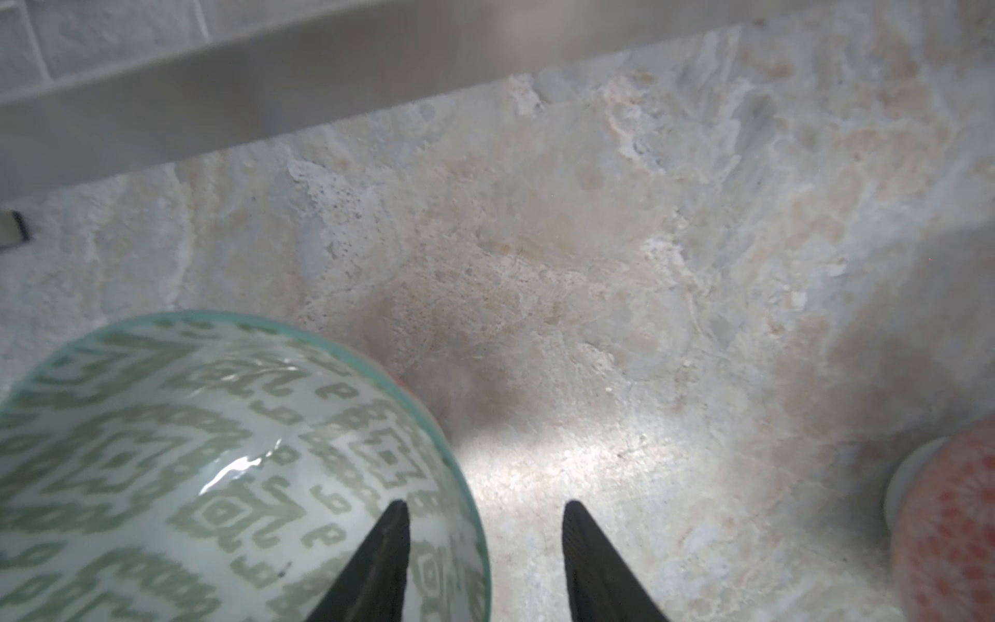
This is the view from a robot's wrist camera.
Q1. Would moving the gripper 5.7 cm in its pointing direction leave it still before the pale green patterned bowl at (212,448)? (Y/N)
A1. N

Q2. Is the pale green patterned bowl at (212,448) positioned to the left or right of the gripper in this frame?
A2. left

